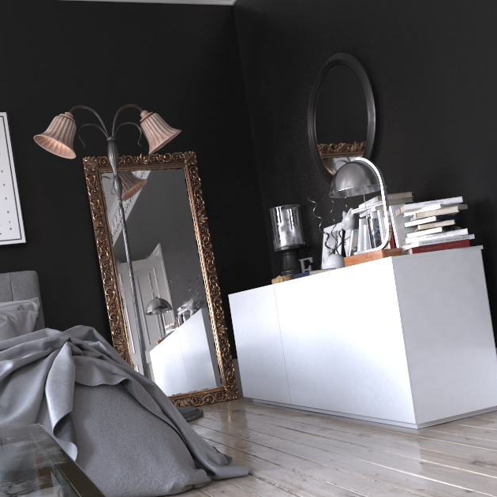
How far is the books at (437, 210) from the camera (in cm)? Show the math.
Edges: (407, 214), (467, 206)
True size ≈ 32.6 cm
Size in the image = √((467 - 407)² + (214 - 206)²) = 61 px
Focal length ≈ 700 px
Distance from the camera = focal length · true size / size in the image = 700 · 32.6 / 61 = 374.1 cm
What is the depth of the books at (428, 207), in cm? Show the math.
Edges: (395, 211), (462, 198)
True size ≈ 37.2 cm
Size in the image = √((462 - 395)² + (211 - 198)²) = 68 px
Distance from the camera = focal length · true size / size in the image = 700 · 37.2 / 68 = 382.9 cm
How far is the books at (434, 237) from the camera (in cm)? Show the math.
Edges: (405, 243), (473, 237)
True size ≈ 36.7 cm
Size in the image = √((473 - 405)² + (243 - 237)²) = 68 px
Distance from the camera = focal length · true size / size in the image = 700 · 36.7 / 68 = 377.8 cm
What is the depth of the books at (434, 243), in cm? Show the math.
Edges: (402, 247), (473, 239)
True size ≈ 38.2 cm
Size in the image = √((473 - 402)² + (247 - 239)²) = 71 px
Distance from the camera = focal length · true size / size in the image = 700 · 38.2 / 71 = 376.6 cm
